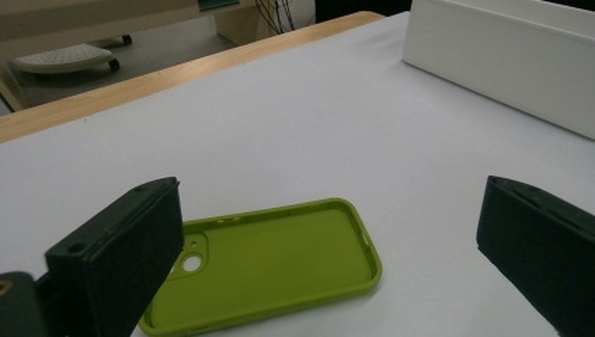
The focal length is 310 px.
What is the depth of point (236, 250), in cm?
21.8
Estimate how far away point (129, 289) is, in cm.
6.5
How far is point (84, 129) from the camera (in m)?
0.317
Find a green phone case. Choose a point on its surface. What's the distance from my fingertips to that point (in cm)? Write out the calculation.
Where the fingertips would meet: pixel (323, 188), depth: about 11.4 cm
Green phone case: pixel (288, 257), depth: about 21.6 cm
Ahead = object depth - fingertip depth = 21.6 - 11.4 = 10.2 cm
Right of the fingertips: about -1.6 cm
Down from the fingertips: about 5.6 cm
Distance = sqrt(ahead^2 + right^2 + down^2) = sqrt(10.2^2 + (-1.6)^2 + 5.6^2) = 11.7 cm
